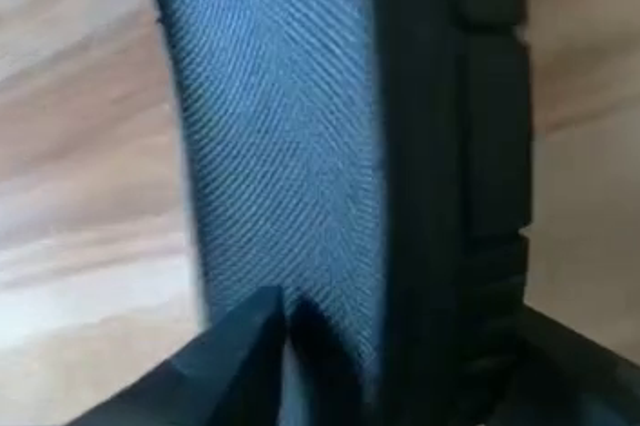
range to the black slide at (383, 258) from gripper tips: 1.2 inches
